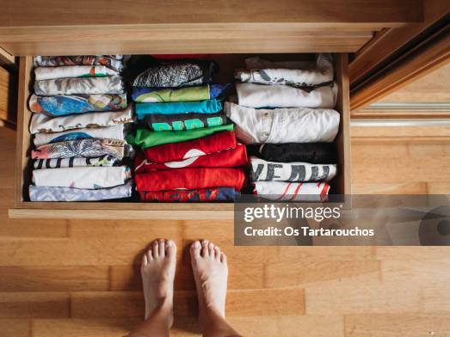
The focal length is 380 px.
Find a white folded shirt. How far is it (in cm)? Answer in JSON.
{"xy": [283, 125], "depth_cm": 89.6}
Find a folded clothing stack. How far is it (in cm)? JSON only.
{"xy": [287, 126], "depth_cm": 89.7}
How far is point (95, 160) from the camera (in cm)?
93.4
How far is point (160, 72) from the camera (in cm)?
90.7
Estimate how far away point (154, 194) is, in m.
0.936
